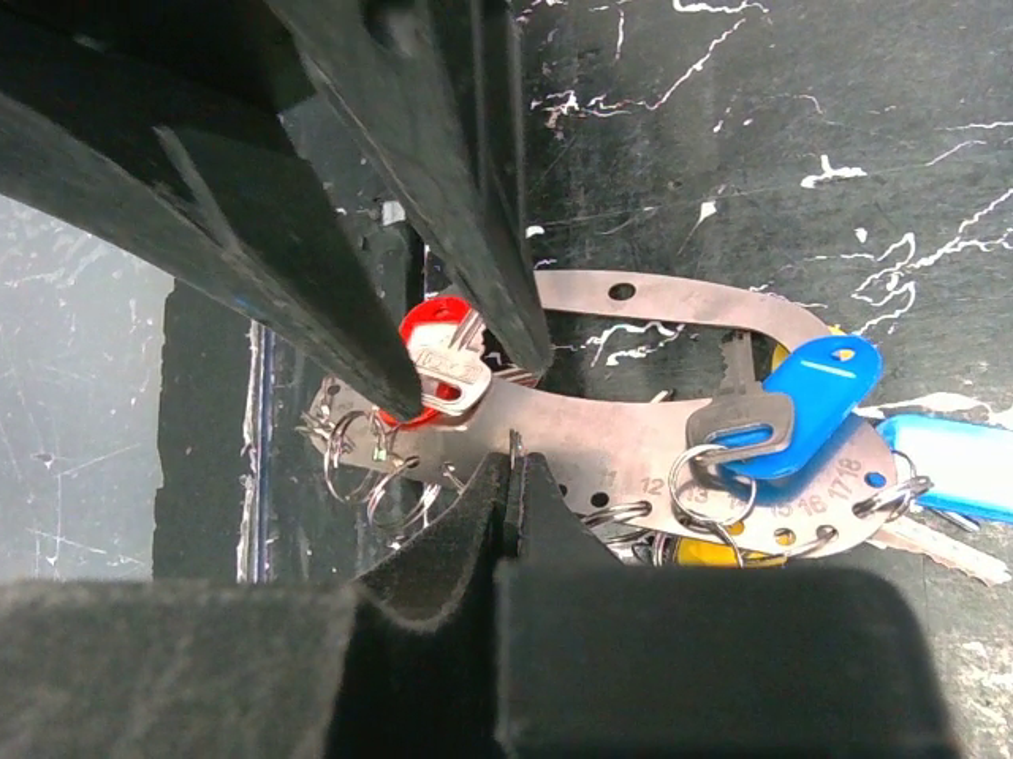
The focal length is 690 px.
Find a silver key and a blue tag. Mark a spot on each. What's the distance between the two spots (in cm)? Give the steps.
Silver key: pixel (746, 410), depth ≈ 15.6 cm
Blue tag: pixel (1010, 478), depth ≈ 15.3 cm
Gap in the image plane ≈ 6.1 cm
Depth gap = 15.6 − 15.3 = 0.3 cm
Straight-line distance = √(gap in the image plane² + depth gap²) = √(6.1² + 0.3²) = 6.1 cm
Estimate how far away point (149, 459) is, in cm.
28.0
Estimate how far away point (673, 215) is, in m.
0.205
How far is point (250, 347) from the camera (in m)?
0.264
